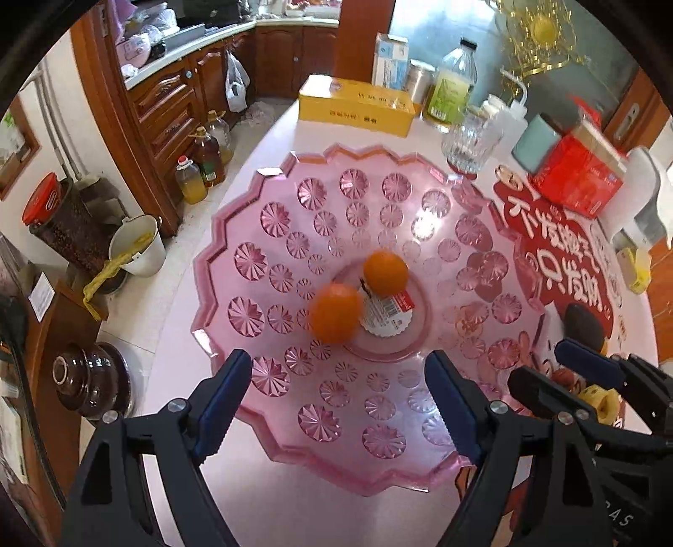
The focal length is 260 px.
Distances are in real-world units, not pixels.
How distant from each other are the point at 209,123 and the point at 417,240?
4.472ft

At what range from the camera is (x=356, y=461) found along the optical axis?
0.120 metres

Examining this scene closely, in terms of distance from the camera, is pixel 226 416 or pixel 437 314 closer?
pixel 226 416

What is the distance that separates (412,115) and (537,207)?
27.8 centimetres

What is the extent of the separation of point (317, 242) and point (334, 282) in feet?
0.125

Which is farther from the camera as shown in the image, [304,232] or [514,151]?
[514,151]

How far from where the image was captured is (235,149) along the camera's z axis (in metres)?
1.354

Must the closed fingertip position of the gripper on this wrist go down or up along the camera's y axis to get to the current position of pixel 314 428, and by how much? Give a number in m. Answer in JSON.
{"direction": "down", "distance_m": 0.049}

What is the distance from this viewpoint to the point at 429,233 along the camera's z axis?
0.796ft

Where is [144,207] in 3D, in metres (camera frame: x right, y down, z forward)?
(-0.813, -0.335, 0.852)

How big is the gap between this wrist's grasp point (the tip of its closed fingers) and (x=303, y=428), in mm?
50

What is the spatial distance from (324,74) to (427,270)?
1884mm

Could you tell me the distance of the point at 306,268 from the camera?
22.1cm

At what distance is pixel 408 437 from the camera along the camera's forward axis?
14.2cm

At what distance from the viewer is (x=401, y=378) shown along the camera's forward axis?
0.637 ft

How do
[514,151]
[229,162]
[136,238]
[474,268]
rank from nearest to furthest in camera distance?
[474,268] < [514,151] < [136,238] < [229,162]

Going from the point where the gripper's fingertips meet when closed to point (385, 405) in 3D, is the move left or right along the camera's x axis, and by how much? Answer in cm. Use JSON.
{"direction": "right", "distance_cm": 3.6}

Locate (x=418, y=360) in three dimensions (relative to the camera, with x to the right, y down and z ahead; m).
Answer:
(0.072, 0.064, 0.208)

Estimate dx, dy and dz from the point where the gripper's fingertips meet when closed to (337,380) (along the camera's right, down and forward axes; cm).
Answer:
(0.2, 3.4, 4.9)

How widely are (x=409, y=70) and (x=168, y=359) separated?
1.794 ft

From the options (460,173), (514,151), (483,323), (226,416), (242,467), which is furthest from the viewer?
(514,151)

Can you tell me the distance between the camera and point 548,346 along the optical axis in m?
0.233

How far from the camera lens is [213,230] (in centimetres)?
16.2

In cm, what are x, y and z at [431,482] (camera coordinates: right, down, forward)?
(5.5, 11.1, 10.8)

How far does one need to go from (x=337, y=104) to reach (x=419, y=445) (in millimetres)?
424

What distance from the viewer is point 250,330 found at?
163 millimetres
